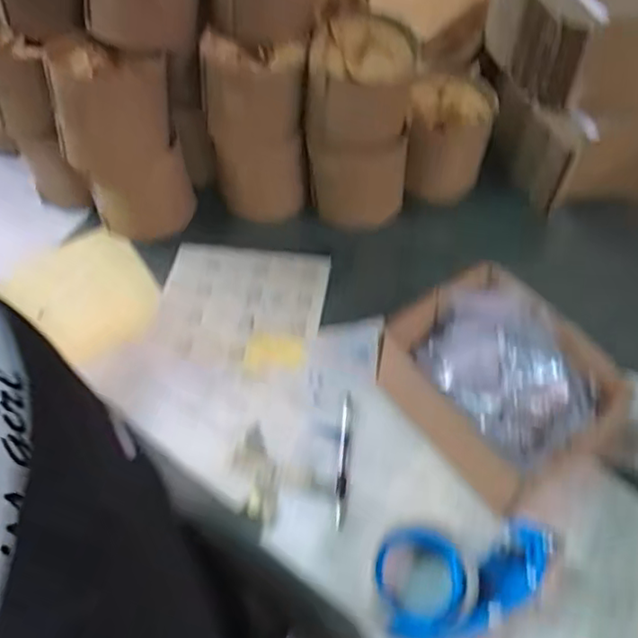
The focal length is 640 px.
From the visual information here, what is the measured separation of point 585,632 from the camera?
51.2cm

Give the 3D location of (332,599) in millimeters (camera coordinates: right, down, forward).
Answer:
(11, 235, 531)

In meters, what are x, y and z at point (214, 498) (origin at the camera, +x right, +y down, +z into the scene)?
(-0.097, 0.166, 0.590)

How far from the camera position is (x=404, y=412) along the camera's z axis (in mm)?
618

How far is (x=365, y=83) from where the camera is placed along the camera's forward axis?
2.246 ft

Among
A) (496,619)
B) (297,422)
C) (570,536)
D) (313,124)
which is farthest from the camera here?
(313,124)

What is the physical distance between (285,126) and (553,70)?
1.160 feet

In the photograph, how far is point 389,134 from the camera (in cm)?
73.4

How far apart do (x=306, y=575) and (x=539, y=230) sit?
432mm

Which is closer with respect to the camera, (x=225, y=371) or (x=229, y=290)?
(x=225, y=371)

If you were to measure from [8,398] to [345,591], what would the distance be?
1.252ft

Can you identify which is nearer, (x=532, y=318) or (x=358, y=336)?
(x=532, y=318)

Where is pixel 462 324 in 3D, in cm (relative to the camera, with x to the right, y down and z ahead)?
(13.6, 0.6, 60.2)

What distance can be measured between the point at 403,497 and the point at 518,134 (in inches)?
18.04

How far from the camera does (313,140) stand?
0.74 m

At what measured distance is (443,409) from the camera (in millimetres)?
578

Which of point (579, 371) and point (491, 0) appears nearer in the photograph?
point (579, 371)

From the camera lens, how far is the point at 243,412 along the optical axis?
0.63 metres

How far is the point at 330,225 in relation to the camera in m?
0.81

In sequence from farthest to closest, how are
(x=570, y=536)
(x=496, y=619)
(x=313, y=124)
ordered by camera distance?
1. (x=313, y=124)
2. (x=570, y=536)
3. (x=496, y=619)

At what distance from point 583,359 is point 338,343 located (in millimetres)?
253

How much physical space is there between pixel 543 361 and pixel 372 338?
0.17 meters

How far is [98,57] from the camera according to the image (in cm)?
69.4
